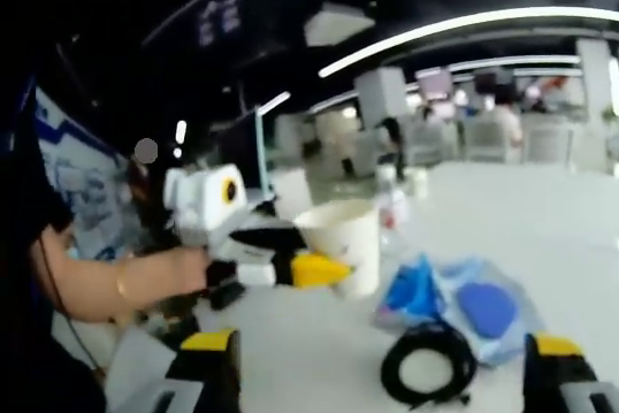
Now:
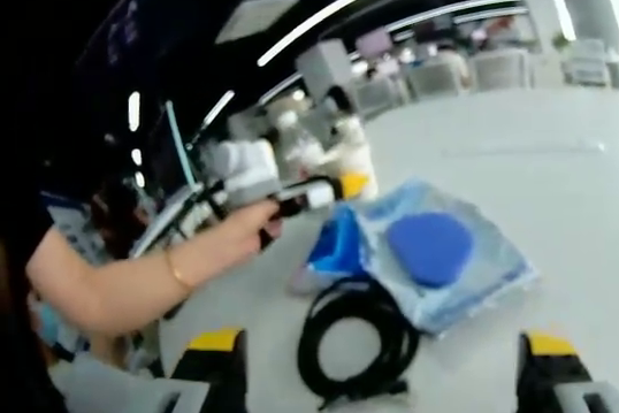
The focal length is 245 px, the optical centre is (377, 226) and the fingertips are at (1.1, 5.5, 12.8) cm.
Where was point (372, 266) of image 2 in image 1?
[446, 314]
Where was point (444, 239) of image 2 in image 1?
[497, 306]
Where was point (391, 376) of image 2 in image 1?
[457, 390]
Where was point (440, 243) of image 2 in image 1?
[494, 308]
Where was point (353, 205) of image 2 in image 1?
[429, 262]
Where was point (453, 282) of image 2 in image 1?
[502, 337]
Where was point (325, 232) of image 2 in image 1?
[401, 277]
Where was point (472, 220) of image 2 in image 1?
[517, 296]
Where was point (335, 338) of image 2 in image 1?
[415, 362]
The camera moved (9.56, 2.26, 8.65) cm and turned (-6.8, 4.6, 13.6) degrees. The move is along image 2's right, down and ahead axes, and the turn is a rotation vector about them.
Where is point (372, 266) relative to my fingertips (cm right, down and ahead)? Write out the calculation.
Match in image 1: (446, 314)
Lens distortion: too large to triangulate
Depth by eye ≈ 23.8 cm
Right of the camera = (x - centre x) * depth / focal length = (372 - 377) * 23.8 / 245 = -0.5 cm
Down from the camera = (y - centre y) * depth / focal length = (266 - 226) * 23.8 / 245 = 3.9 cm
Offset = (right, down, depth) - fingertips = (-0.5, 3.9, 23.8) - (1.1, 5.5, 12.8) = (-1.6, -1.6, 11.0) cm
If I closed now, would that point be between the fingertips? no
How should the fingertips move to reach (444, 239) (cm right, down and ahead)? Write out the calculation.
Match in image 1: (497, 306)
Lens distortion: too large to triangulate
Depth by eye ≈ 22.7 cm
Right of the camera ≈ 6.4 cm
Down from the camera ≈ 1.3 cm
Offset = (right, down, depth) - fingertips = (6.4, 1.3, 22.7) - (1.1, 5.5, 12.8) = (5.3, -4.2, 9.9) cm
If I closed now, would that point be between the fingertips? no
